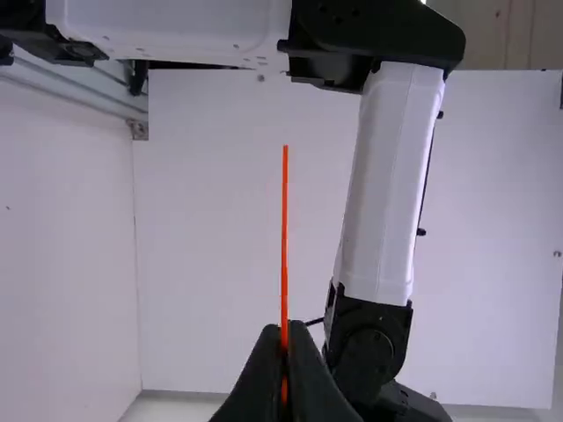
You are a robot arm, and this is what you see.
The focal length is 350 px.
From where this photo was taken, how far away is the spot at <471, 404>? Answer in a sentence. In this image, the depth of the spot at <471, 404> is roughly 32.1 inches.
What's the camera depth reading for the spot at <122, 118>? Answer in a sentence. The z-distance from the camera to the spot at <122, 118> is 28.5 inches.
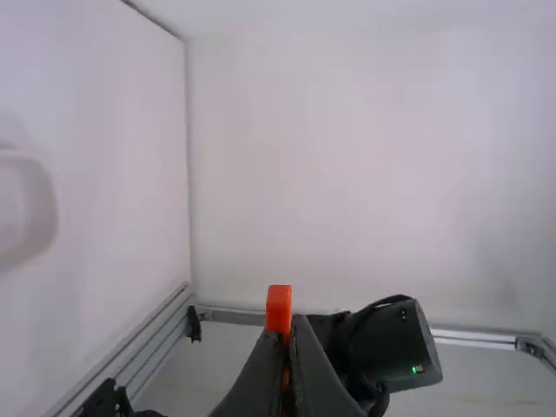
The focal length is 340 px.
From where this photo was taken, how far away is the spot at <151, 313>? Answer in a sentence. In this image, the depth of the spot at <151, 313> is roughly 31.6 inches.
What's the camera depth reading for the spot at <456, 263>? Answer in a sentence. The z-distance from the camera to the spot at <456, 263> is 36.2 inches.
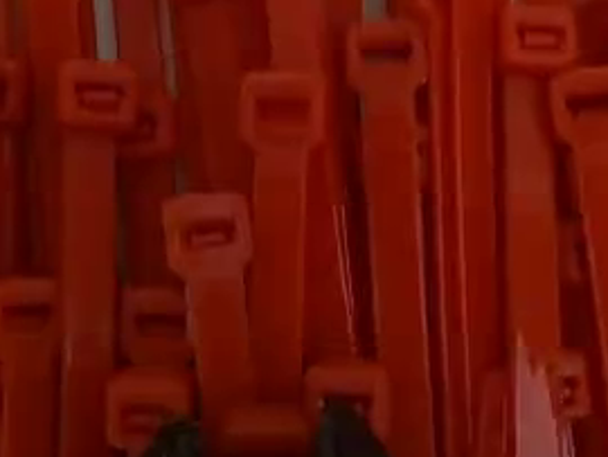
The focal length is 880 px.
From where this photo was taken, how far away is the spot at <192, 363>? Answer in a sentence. In this image, the depth of the spot at <192, 363> is roughly 3.9 inches.
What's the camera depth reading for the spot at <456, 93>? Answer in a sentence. The z-distance from the camera to the spot at <456, 93> is 4.0 inches.
